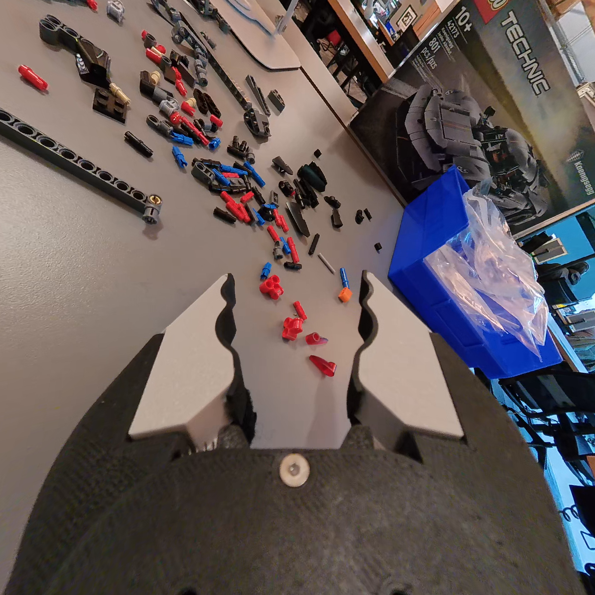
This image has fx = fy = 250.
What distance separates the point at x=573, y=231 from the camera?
about 4.601 metres

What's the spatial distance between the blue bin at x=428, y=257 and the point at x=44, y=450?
about 0.317 metres

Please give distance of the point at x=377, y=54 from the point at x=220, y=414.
about 2.068 metres

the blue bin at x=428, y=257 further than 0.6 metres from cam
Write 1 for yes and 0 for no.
0

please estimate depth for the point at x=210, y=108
about 0.220 metres

